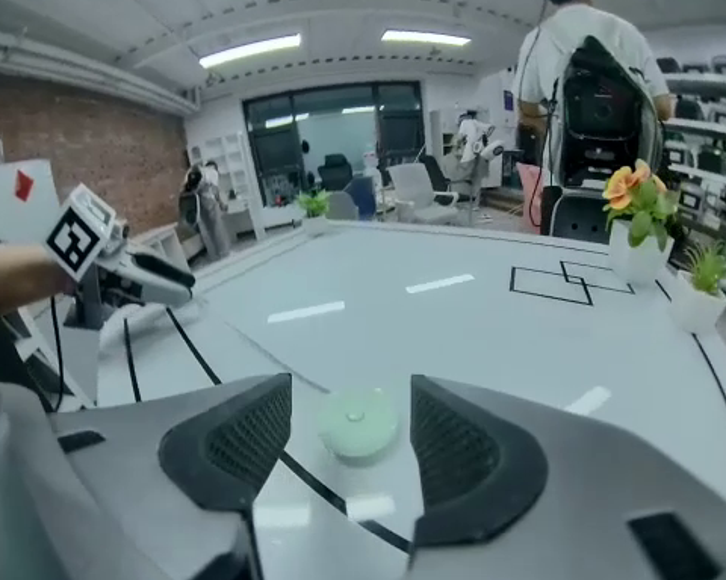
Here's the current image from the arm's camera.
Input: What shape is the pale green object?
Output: It is round, with a small raised knob in the middle.
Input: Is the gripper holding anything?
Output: No, its jaws are open and don't appear to be gripping anything.
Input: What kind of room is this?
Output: It looks like a workshop, lab or office with chairs, shelves and a brick wall.
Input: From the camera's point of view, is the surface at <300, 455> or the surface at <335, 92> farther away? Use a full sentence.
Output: From the camera's viewpoint, the farther of the surface at <335, 92> and the surface at <300, 455> is the surface at <335, 92>.
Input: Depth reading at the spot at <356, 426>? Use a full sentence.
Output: The depth of the spot at <356, 426> is 14.5 cm.
